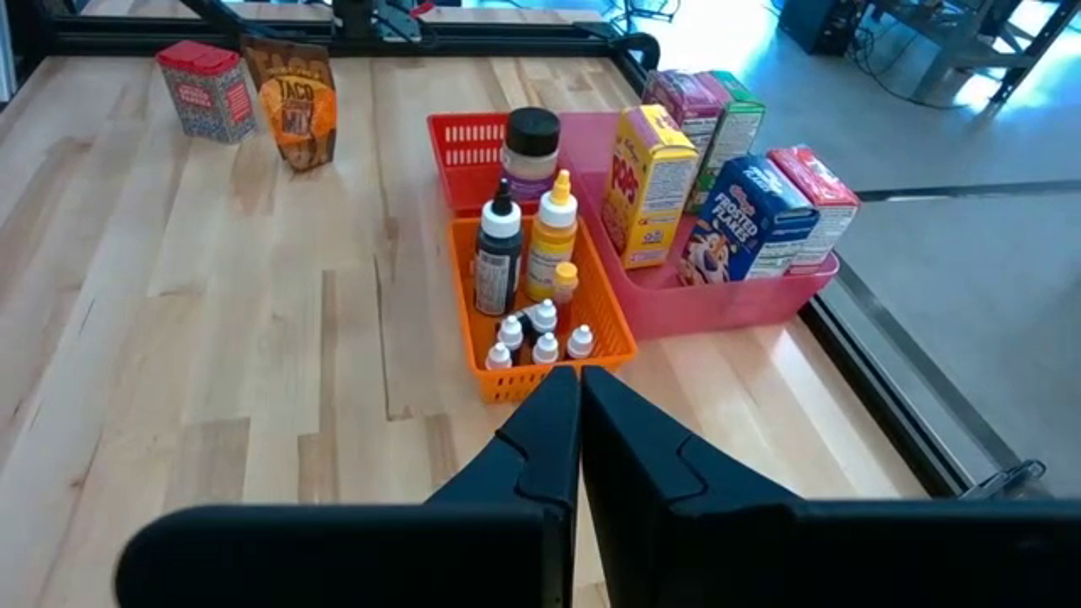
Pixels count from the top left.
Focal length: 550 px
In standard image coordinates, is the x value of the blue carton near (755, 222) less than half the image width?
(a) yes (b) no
(b)
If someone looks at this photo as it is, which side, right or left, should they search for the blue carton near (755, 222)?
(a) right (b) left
(a)
